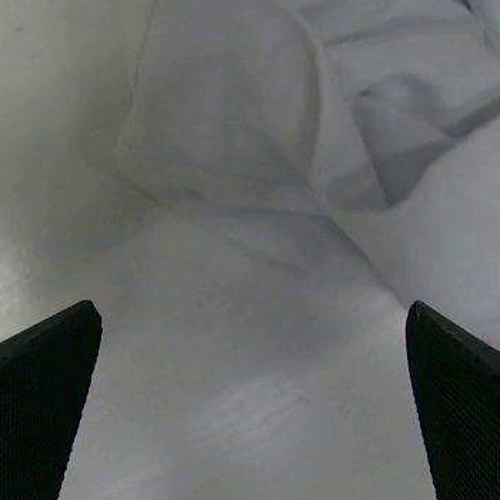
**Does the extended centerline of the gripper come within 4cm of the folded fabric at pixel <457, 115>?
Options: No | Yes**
No

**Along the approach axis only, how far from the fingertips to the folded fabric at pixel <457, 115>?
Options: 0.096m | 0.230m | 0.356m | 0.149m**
0.096m

